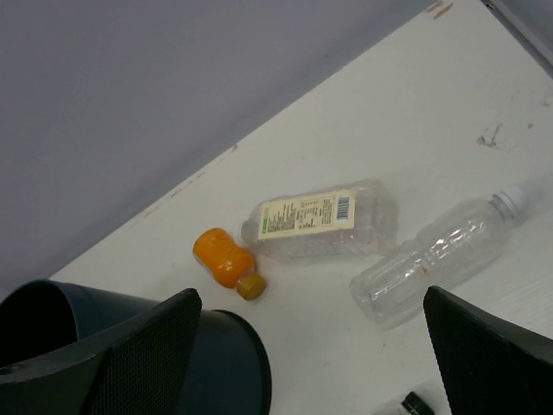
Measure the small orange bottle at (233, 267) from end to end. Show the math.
Real size ≈ 12.4 cm
Endpoints: (201, 235), (260, 294)
Size in pixels = √((260 - 201)² + (294 - 235)²) = 83 px
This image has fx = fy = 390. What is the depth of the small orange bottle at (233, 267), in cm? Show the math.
Depth = focal length · real size / size in pixels = 390 · 12.4 / 83 = 58.3 cm
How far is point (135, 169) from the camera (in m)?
0.726
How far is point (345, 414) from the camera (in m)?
0.455
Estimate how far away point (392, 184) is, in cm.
51.6
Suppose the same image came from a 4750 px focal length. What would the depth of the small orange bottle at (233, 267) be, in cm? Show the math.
Depth = focal length · real size / size in pixels = 4750 · 12.4 / 83 = 709.6 cm
